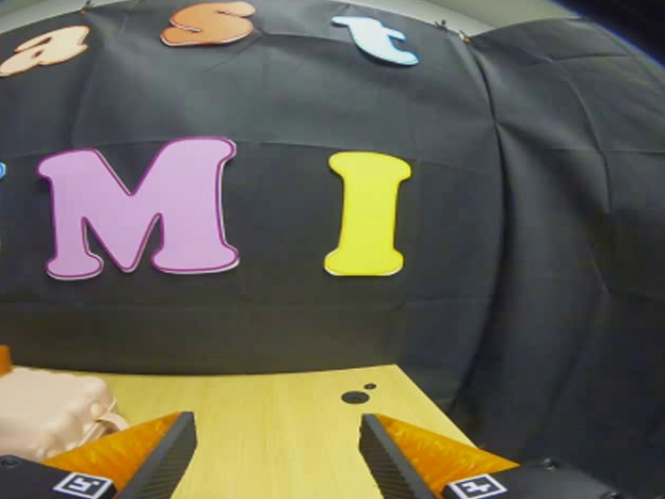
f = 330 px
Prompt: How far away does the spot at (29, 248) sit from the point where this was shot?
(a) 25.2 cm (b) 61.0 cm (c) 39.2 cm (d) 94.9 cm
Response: c

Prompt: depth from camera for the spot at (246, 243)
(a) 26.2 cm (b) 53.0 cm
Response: b

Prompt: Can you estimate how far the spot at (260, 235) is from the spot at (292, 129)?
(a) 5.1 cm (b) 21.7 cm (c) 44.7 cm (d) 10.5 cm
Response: b

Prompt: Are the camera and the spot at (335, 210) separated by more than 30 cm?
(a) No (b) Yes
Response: b

